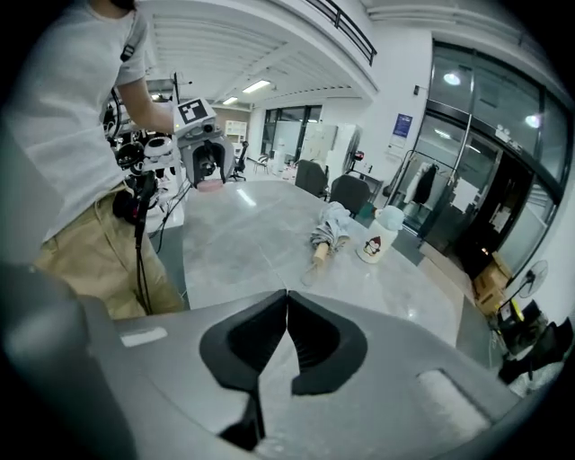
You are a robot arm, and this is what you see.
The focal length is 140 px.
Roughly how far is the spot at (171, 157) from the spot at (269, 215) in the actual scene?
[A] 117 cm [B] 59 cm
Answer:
[A]
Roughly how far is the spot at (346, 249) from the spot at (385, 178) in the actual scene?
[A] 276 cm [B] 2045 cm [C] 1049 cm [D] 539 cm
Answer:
[A]
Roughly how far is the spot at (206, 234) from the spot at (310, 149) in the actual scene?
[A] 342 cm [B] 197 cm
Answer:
[A]
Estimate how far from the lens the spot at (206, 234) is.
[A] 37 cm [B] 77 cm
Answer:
[A]
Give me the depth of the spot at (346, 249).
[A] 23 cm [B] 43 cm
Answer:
[B]
